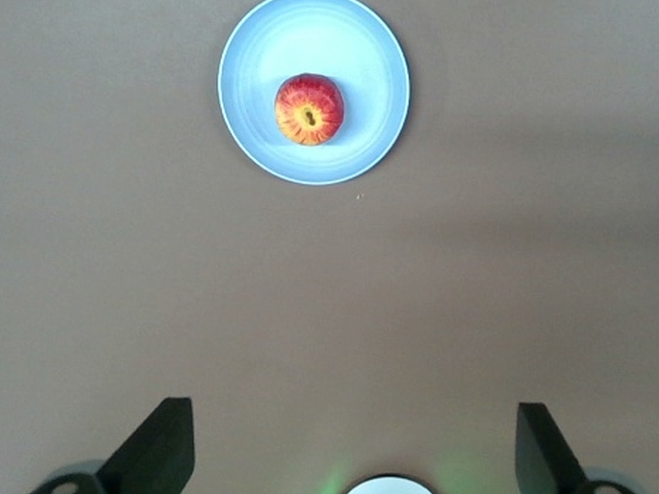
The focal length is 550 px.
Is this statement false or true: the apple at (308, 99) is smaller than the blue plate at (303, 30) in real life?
true
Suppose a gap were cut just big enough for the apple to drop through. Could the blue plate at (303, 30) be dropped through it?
no
